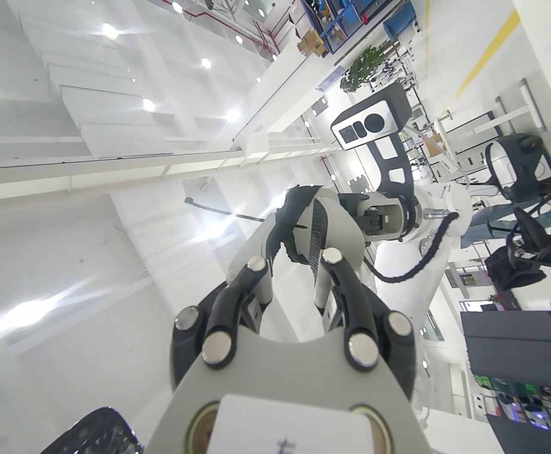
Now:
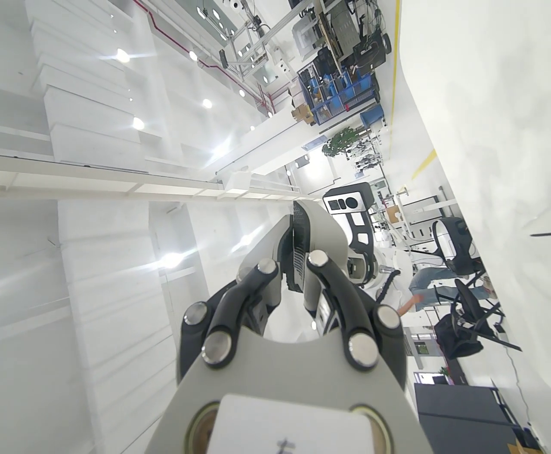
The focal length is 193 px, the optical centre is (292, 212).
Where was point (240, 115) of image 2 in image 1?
[242, 68]
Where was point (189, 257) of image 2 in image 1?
[229, 225]
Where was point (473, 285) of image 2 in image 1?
[538, 212]
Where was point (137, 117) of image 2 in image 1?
[146, 98]
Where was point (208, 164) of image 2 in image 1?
[224, 133]
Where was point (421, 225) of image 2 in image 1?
[470, 152]
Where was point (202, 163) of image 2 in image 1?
[217, 132]
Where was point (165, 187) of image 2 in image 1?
[190, 165]
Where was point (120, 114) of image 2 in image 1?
[129, 98]
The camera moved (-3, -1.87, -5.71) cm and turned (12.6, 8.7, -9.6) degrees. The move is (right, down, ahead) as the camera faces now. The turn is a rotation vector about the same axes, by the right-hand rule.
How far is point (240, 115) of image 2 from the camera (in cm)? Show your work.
Same point in image 1: (242, 68)
Lens distortion: small
Corrected for the turn = (242, 68) rotated by (-12.6, -8.7, 9.6) degrees = (238, 114)
Parallax in x = 238 - 240 = -2 px, too small to triangulate
Depth by eye ~ 634.1 cm
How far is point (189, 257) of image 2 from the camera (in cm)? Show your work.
Same point in image 1: (229, 225)
Lens distortion: small
Corrected for the turn = (229, 225) rotated by (-12.6, -8.7, 9.6) degrees = (186, 257)
Parallax in x = 186 - 189 = -3 px, too small to triangulate
Depth by eye ~ 477.1 cm
